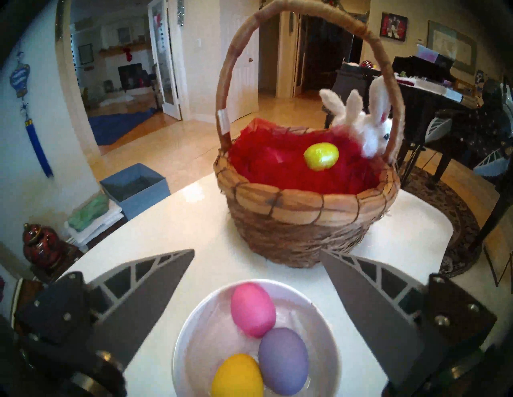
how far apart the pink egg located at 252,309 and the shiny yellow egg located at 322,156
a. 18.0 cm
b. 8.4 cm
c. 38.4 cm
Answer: a
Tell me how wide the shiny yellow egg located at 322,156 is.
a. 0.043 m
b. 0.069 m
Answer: a
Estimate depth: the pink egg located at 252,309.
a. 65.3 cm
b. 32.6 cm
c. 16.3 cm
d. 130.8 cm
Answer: c
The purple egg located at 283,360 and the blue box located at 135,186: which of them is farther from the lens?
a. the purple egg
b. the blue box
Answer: b
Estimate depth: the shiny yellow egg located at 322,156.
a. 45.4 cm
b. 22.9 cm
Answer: b
